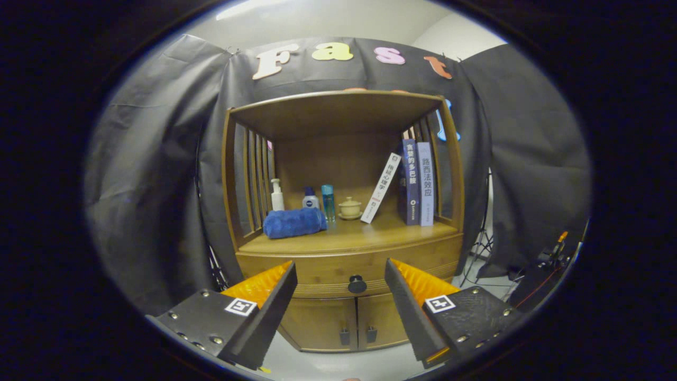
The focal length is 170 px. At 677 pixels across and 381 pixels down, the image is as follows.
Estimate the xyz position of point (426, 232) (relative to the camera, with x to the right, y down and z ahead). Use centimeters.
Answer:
(20.7, 9.9, 38.4)

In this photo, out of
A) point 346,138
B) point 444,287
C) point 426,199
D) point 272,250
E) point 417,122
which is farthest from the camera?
point 346,138

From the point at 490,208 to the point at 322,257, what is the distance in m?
1.129

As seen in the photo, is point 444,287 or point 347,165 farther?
point 347,165

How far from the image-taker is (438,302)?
2.46 inches

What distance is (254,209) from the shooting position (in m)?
0.479

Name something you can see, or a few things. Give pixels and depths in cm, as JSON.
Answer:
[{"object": "tripod stand", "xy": [478, 248], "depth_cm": 93.0}, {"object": "white book", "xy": [381, 188], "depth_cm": 50.9}, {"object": "small lidded pot", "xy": [349, 207], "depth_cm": 58.0}, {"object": "countertop", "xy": [370, 233], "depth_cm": 43.7}, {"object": "white pump bottle", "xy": [276, 195], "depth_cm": 57.9}, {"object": "drawer", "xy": [344, 267], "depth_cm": 33.8}]

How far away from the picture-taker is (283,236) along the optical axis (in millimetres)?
423

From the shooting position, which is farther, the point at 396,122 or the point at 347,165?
the point at 347,165

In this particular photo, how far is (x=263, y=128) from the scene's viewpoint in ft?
1.554

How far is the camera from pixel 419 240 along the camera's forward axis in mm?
353

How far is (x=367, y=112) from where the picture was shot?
43.9cm

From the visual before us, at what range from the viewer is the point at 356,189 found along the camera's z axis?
0.680m

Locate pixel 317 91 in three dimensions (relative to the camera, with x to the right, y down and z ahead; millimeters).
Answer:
(-115, -572, 668)

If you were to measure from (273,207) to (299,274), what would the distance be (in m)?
0.325

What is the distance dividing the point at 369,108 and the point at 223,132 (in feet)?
1.258

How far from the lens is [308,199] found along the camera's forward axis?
614 millimetres

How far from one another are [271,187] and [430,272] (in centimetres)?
59.4
